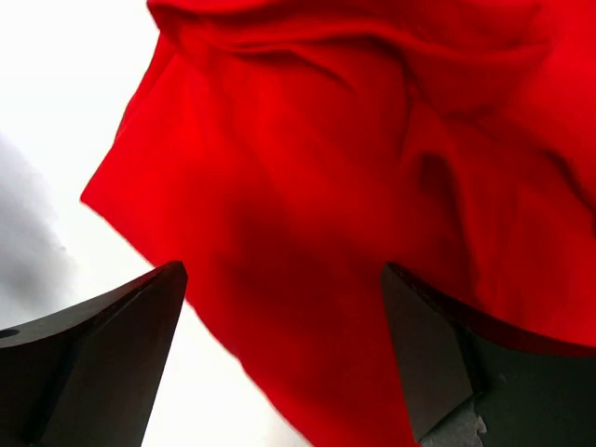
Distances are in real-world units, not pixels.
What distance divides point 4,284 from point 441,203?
12.69 inches

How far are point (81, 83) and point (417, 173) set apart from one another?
18.2cm

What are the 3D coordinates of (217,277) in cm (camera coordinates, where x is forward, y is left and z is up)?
(18.2, 4.0, -2.4)

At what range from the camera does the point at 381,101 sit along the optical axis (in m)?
0.133

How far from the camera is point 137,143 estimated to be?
0.180 meters

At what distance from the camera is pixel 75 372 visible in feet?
0.250

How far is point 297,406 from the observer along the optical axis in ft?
0.605

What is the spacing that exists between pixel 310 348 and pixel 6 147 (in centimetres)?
23.1

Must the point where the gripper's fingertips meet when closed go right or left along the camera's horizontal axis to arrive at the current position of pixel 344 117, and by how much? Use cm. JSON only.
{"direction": "right", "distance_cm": 2.4}

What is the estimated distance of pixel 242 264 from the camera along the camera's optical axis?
0.176 meters

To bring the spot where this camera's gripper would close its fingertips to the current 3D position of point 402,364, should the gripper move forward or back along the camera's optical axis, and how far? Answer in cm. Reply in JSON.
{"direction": "back", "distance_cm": 2.8}

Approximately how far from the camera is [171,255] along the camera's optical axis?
0.618ft

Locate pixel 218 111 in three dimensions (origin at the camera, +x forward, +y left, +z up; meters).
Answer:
(0.161, 0.035, 0.052)

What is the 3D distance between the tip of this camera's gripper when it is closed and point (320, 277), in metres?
0.025

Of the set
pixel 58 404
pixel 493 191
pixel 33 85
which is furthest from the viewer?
pixel 33 85

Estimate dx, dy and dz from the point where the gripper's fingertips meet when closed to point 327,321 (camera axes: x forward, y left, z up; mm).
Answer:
(22, -20, -27)

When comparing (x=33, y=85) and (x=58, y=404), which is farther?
(x=33, y=85)

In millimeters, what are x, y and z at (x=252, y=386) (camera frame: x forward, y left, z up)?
(214, 27, -92)

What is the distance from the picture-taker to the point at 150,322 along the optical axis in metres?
0.114

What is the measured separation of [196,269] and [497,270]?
137mm

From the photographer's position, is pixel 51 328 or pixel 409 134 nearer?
pixel 51 328

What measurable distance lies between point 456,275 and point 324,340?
68mm

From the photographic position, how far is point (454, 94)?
0.123 m

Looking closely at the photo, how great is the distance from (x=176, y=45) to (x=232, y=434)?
0.739 feet

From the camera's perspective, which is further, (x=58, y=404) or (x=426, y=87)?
(x=426, y=87)

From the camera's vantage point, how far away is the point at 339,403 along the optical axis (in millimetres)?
180

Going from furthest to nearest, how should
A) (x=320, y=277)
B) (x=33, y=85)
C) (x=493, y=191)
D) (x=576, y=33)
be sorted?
(x=33, y=85), (x=320, y=277), (x=493, y=191), (x=576, y=33)
